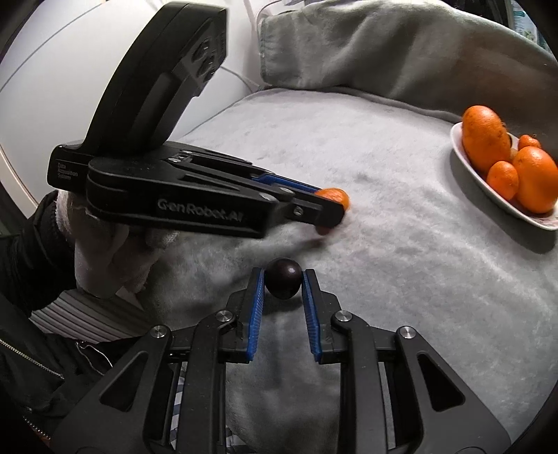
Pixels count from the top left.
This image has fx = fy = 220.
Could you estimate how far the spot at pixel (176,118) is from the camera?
11 centimeters
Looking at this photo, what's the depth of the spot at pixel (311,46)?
31 centimeters
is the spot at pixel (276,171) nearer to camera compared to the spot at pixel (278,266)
nope
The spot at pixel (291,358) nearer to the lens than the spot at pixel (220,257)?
yep
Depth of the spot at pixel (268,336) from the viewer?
12 centimeters
